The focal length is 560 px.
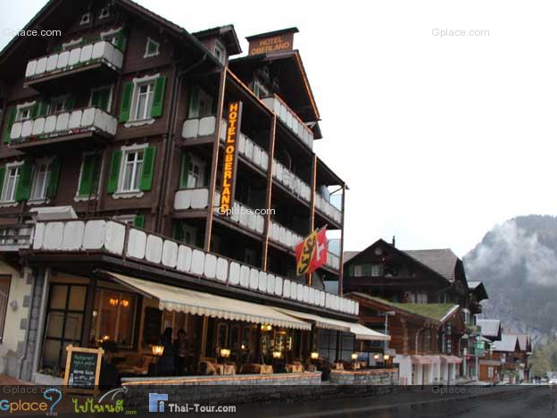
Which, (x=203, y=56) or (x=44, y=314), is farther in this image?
(x=203, y=56)

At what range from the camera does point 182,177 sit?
2505 cm

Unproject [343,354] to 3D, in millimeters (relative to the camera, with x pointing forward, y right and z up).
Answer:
(40711, 4683, -10495)

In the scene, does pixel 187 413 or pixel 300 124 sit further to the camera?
pixel 300 124

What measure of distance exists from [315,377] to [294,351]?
7072mm

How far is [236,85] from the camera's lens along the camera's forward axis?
1042 inches

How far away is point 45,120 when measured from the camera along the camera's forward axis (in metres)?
25.9

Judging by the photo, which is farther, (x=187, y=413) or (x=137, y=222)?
(x=137, y=222)

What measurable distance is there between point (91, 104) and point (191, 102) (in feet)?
16.4

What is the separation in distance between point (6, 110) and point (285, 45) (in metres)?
16.0

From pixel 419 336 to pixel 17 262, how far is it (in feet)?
115

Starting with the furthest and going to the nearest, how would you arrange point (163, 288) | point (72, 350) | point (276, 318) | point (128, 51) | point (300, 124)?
point (300, 124) > point (128, 51) > point (276, 318) > point (163, 288) > point (72, 350)

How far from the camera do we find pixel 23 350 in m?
18.8

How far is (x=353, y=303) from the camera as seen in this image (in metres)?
38.0

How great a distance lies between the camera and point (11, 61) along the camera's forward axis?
29742 mm

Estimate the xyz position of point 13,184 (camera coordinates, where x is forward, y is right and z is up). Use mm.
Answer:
(28459, -13373, 1240)

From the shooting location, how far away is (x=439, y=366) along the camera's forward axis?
52.8m

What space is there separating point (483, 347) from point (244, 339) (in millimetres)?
48191

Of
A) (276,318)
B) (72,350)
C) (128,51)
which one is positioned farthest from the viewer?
(128,51)

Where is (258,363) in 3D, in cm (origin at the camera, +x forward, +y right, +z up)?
(2502, -89, -684)

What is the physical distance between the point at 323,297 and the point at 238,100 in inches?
499

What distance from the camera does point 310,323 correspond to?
2612 cm

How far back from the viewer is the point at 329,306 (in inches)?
1346
